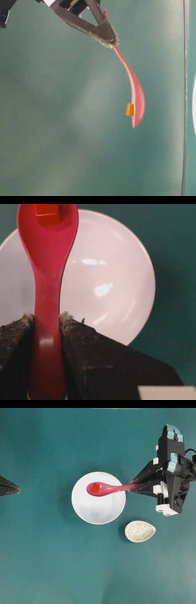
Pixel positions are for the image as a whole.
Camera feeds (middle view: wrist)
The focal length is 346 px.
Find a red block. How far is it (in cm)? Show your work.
Pixel: (46, 205)
Edges: (34, 210), (60, 208)
Apparent size = √((60 − 34)² + (210 − 208)²) = 26 px
Real size ≈ 1.2 cm
Distance from the camera = focal length × real size ÷ apparent size = 346 × 1.2 ÷ 26 = 16.0 cm
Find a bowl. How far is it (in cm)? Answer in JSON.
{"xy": [116, 280], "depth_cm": 36.1}
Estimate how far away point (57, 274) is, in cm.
16.5
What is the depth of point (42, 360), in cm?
15.4
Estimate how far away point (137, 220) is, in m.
0.402
